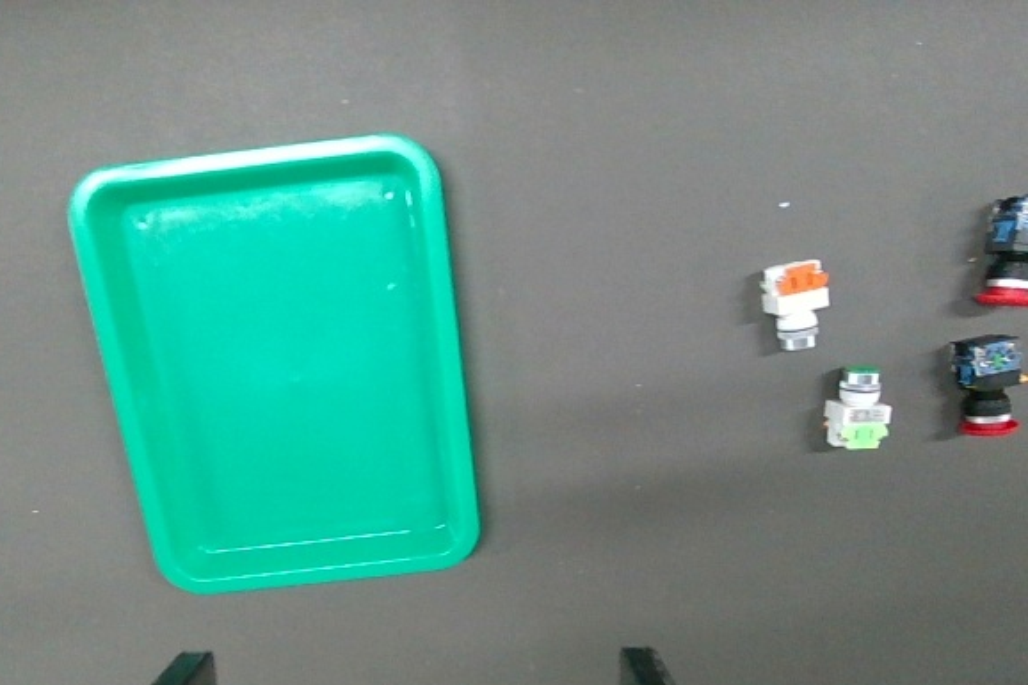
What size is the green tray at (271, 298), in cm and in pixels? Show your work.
True size ≈ 33.0 cm
Edges: (249, 152), (300, 583)
Size in the image = √((300 − 249)² + (583 − 152)²) = 434 px
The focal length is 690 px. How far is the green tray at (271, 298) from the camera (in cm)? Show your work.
Distance = focal length × true size ÷ size in the image = 690 × 33.0 ÷ 434 = 52.5 cm
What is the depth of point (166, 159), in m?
0.50
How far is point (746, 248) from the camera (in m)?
0.52
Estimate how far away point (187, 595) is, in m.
0.59
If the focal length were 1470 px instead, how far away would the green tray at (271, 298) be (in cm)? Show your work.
Distance = focal length × true size ÷ size in the image = 1470 × 33.0 ÷ 434 = 111.8 cm
